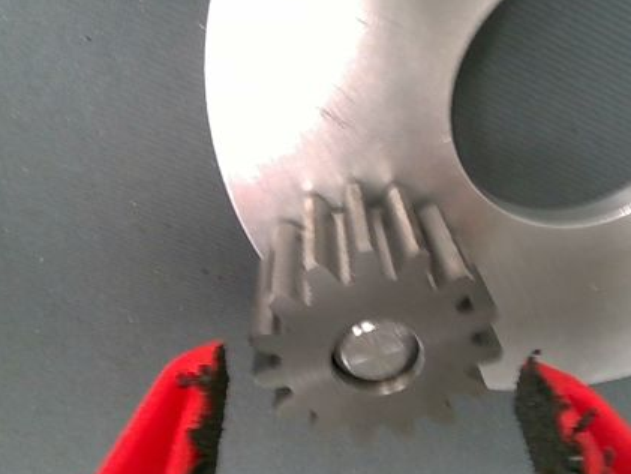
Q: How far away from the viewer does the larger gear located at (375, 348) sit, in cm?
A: About 9.6 cm from the camera.
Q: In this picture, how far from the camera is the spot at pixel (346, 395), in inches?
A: The depth is 3.9 in.
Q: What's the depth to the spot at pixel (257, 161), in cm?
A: It's 11.2 cm away.
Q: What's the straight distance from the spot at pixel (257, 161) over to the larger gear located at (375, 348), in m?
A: Around 0.042 m.
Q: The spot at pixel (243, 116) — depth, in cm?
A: The depth is 10.8 cm.
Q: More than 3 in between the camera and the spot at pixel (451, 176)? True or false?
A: True.
